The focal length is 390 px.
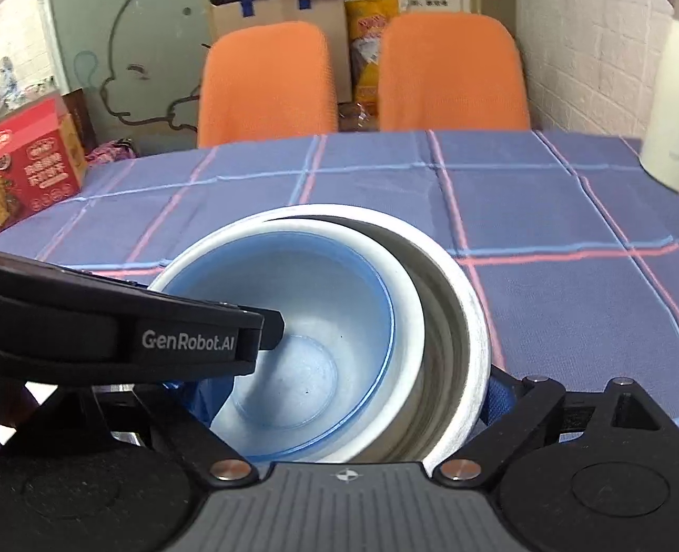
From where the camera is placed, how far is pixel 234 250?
0.503 feet

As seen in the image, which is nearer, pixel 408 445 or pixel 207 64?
pixel 408 445

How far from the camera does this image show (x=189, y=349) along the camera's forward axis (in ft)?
0.279

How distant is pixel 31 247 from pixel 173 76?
125.4 cm

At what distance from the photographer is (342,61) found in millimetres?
1055

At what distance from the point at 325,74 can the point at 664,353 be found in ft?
2.746

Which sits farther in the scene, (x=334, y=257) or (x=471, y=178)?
(x=471, y=178)

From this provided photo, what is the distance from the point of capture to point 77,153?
50.8 centimetres

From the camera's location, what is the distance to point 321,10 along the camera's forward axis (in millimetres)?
974

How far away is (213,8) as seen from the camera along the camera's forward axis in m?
0.980

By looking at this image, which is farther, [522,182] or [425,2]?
[425,2]

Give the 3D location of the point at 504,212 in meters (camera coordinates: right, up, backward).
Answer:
(0.150, 0.057, -0.331)

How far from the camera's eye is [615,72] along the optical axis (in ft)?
1.869

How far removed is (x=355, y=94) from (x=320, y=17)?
280mm

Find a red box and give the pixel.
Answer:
[13, 175]

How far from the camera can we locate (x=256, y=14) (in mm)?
978

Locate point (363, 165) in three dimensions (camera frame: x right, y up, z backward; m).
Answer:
(0.027, 0.124, -0.429)

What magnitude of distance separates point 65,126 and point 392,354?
0.604m
